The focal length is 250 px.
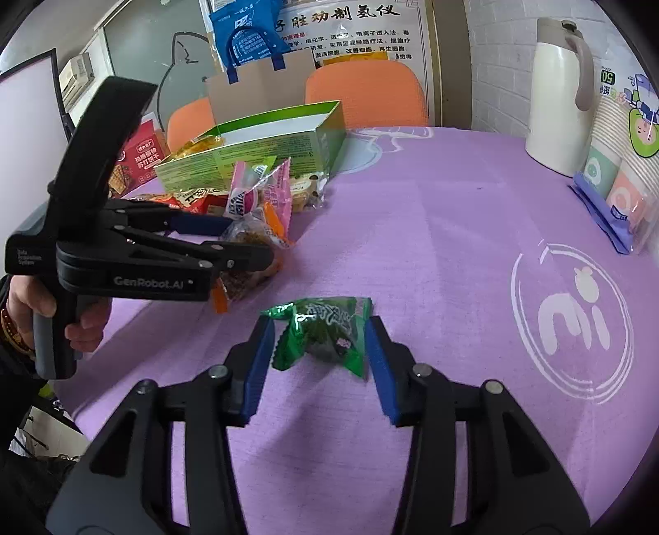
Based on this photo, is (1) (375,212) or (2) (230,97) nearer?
(1) (375,212)

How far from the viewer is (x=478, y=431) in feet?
0.173

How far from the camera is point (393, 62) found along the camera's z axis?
54.8cm

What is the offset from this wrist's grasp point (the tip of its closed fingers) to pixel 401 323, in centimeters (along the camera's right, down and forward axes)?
(5.1, 0.4, 1.8)

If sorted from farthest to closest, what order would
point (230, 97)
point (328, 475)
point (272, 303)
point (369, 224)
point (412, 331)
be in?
point (230, 97) > point (369, 224) > point (272, 303) > point (412, 331) > point (328, 475)

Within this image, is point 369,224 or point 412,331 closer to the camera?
point 412,331

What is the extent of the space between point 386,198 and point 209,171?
239 millimetres

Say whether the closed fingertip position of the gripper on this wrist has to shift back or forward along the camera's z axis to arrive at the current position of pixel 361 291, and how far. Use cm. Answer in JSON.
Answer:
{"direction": "forward", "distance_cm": 4.2}

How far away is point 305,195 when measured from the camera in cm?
25.2

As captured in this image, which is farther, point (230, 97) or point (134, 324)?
point (230, 97)

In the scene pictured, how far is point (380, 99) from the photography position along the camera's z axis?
60.1cm

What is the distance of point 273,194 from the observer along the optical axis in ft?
0.700

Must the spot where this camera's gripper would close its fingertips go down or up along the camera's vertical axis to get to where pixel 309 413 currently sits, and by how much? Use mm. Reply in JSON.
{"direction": "down", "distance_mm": 47}

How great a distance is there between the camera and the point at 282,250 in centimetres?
20.5

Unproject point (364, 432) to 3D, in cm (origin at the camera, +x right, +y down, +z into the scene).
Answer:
(2.3, 8.9, 10.5)

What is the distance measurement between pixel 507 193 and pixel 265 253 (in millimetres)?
267

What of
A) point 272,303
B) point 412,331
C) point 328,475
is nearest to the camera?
point 328,475

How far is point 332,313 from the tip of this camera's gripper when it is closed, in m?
0.010

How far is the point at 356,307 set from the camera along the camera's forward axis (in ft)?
0.464

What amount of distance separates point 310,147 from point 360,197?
82mm

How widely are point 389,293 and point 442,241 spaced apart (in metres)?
0.070

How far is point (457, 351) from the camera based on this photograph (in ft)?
0.411

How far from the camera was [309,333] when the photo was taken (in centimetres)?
12.6

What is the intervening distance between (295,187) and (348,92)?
1.764 feet

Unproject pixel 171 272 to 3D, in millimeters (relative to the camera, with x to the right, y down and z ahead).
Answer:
(-66, 6, 101)

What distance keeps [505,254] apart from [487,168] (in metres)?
0.172

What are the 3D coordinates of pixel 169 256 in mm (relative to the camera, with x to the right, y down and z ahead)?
(-72, -1, 107)
